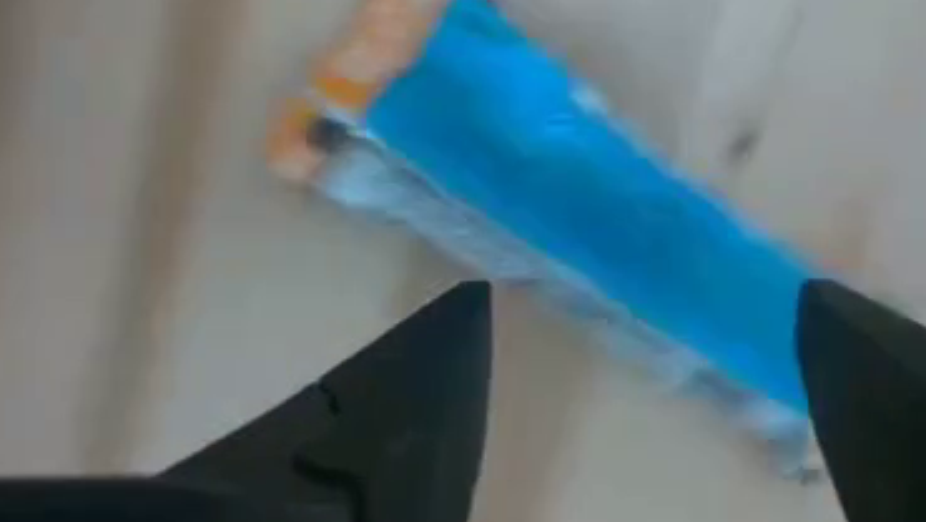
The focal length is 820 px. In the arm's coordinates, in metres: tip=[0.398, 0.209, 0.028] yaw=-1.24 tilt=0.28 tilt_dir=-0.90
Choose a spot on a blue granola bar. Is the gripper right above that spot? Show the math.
Blue granola bar: at (555, 207)
Going straight down, the gripper lands at: (600, 251)
Gap right in the image ≈ -0.007 m
Gap up in the image ≈ 0.008 m
Image right, in the arm's axes = (cos(yaw), sin(yaw)) = (cos(-1.24), sin(-1.24)) = (0.325, -0.946)
Image up, in the arm's axes = (-sin(yaw), cos(yaw)) = (0.946, 0.325)
Move = gap right · image right + gap up · image up = -0.007 · (0.325, -0.946) + 0.008 · (0.946, 0.325) = (0.005, 0.009) m
Goal = tip + move = (0.398, 0.209) + (0.005, 0.009) = (0.403, 0.218) m
Length of the move = √(0.005² + 0.009²) = 0.010 m
Lined up (within 0.02 m)? 0.010 < 0.02, so yes
